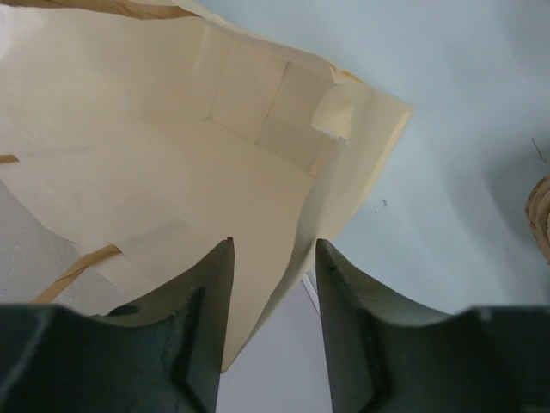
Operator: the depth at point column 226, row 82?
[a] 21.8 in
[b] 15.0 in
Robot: b
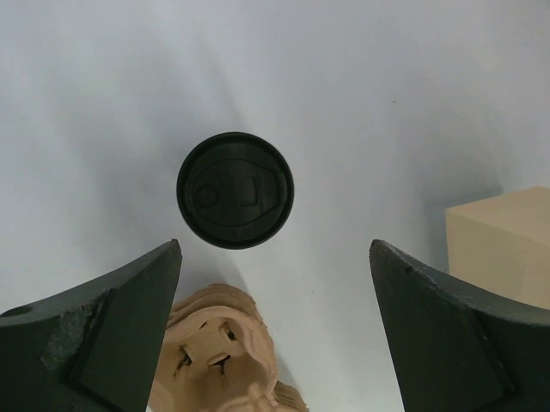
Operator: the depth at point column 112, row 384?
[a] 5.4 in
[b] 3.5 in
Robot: b
